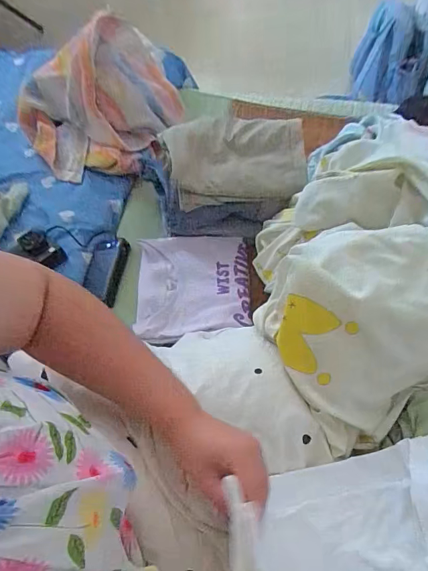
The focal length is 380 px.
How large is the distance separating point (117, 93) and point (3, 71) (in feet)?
1.48

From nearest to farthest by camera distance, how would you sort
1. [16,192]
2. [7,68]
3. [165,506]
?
[165,506], [16,192], [7,68]

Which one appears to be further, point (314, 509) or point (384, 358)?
point (384, 358)

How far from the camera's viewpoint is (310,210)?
64.0 cm

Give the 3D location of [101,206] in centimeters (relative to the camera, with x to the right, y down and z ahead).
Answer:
(-23.1, -13.9, 89.9)

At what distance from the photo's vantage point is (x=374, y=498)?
0.38 m

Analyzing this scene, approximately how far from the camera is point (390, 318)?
42.6cm

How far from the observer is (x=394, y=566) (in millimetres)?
341

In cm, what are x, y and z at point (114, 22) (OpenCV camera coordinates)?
(-20.1, -52.0, 100.5)

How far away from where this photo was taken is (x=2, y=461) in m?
0.20

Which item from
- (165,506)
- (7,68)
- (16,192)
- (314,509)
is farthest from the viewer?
(7,68)

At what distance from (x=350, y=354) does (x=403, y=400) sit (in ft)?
0.41

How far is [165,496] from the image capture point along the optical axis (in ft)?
1.11

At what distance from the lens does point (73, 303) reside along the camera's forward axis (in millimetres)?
394

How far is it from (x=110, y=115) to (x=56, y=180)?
0.18 meters

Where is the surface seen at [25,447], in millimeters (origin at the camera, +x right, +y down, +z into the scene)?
(-111, 100, 218)

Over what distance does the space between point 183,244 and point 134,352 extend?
44.0cm

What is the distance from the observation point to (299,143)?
795mm

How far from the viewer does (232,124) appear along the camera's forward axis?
33.22 inches

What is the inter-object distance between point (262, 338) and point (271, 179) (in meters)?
0.37

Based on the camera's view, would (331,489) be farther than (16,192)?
No

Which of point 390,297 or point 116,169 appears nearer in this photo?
point 390,297

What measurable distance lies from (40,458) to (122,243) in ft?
2.14
